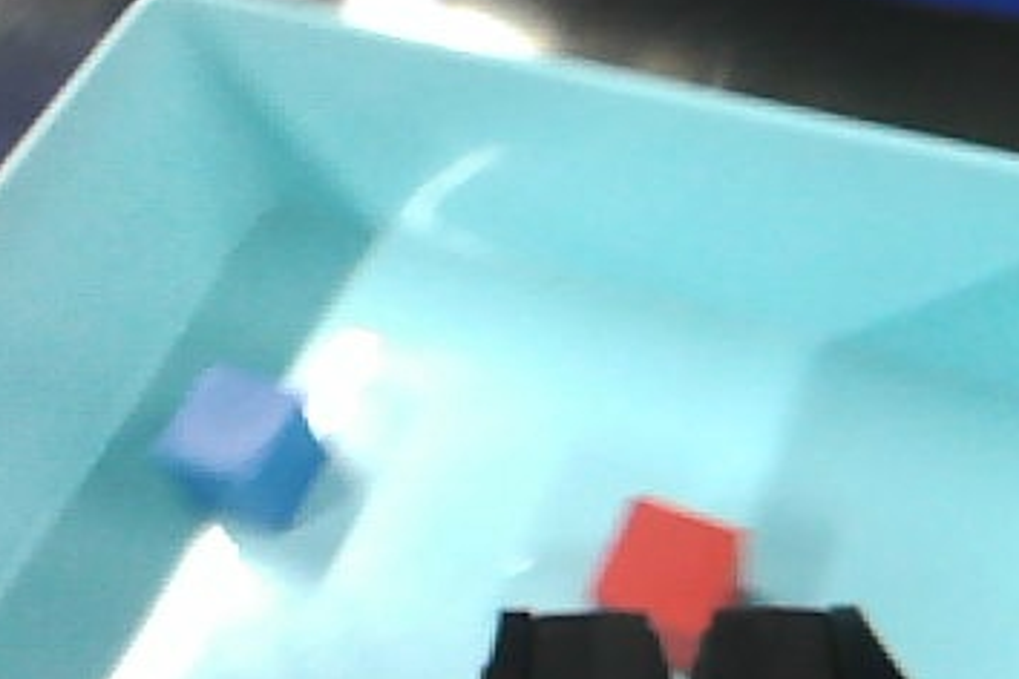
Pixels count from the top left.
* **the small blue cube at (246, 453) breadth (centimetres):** 5
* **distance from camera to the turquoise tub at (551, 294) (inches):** 20
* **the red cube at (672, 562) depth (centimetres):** 40
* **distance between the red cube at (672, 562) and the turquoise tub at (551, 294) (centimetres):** 14
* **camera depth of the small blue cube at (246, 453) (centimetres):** 43
